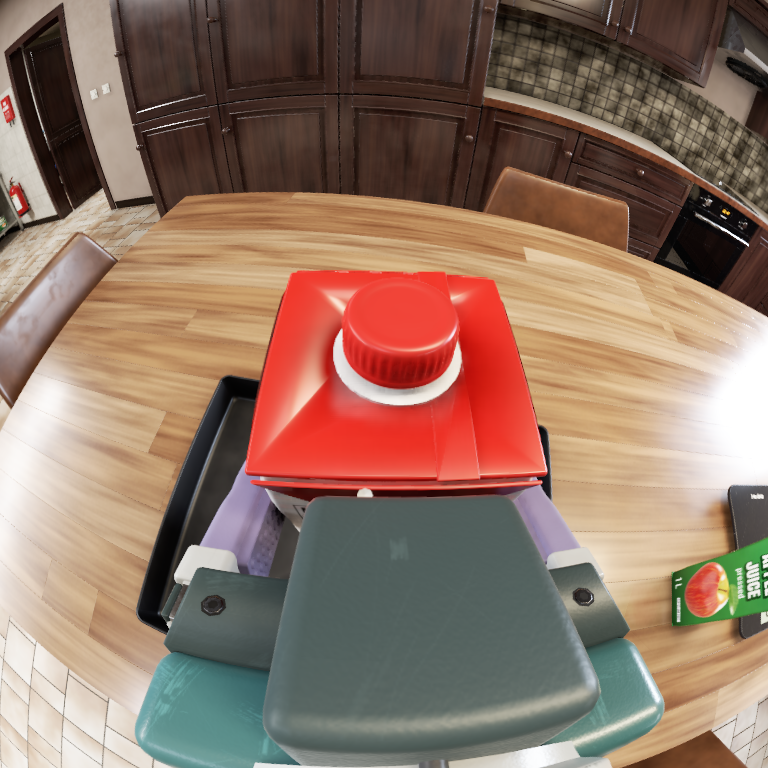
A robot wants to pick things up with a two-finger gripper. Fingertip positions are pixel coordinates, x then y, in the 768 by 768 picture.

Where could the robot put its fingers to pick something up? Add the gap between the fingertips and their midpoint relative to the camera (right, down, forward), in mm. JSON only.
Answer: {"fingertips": [[299, 336], [496, 358]], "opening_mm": 49, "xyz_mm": [3, -9, 84]}

